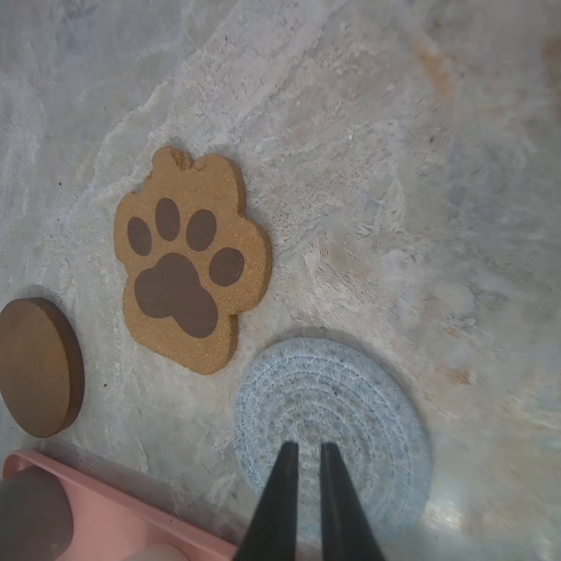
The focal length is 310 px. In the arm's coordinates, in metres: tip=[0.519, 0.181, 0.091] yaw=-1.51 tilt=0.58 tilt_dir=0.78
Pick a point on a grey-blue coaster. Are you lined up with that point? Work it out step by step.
Grey-blue coaster: at (318, 394)
Where the gripper would land: (357, 386)
Offset right in the image ~ -0.020 m
Offset up in the image ~ -0.007 m
Image right, in the arm's axes = (cos(yaw), sin(yaw)) = (cos(-1.51), sin(-1.51)) = (0.061, -0.998)
Image up, in the arm's axes = (-sin(yaw), cos(yaw)) = (0.998, 0.061)
Move = offset right * image right + offset up * image up = -0.020 * (0.061, -0.998) + (-0.007) * (0.998, 0.061) = (-0.008, 0.020) m
New position = tip + move = (0.519, 0.181) + (-0.008, 0.020) = (0.511, 0.201) m
Distance to move = sqrt((-0.008)**2 + 0.020**2) = 0.022 m
Lined up (within 0.02 m)? 0.022 >= 0.02, so no
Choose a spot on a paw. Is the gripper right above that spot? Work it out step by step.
Paw: at (193, 252)
Where the gripper would land: (357, 386)
Offset right in the image ~ -0.097 m
Offset up in the image ~ 0.062 m
Image right, in the arm's axes = (cos(yaw), sin(yaw)) = (cos(-1.51), sin(-1.51)) = (0.061, -0.998)
Image up, in the arm's axes = (-sin(yaw), cos(yaw)) = (0.998, 0.061)
Move = offset right * image right + offset up * image up = -0.097 * (0.061, -0.998) + 0.062 * (0.998, 0.061) = (0.056, 0.101) m
New position = tip + move = (0.519, 0.181) + (0.056, 0.101) = (0.575, 0.282) m
Distance to move = sqrt(0.056**2 + 0.101**2) = 0.115 m
Lined up (within 0.02 m)? 0.115 >= 0.02, so no
